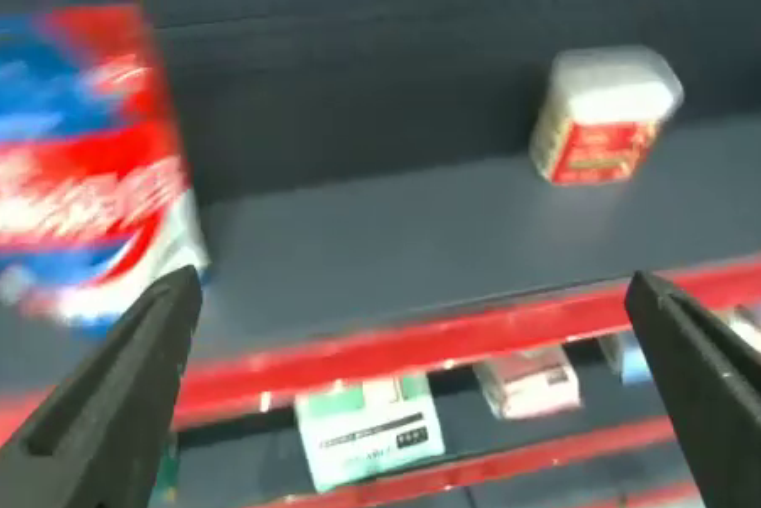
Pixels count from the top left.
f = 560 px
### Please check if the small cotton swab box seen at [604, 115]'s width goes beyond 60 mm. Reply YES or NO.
YES

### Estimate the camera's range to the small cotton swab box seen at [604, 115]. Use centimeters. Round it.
Approx. 39 cm

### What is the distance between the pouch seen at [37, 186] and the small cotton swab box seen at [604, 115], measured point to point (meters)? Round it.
Approx. 0.36 m

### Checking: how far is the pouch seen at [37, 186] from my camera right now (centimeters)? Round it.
Approx. 29 cm

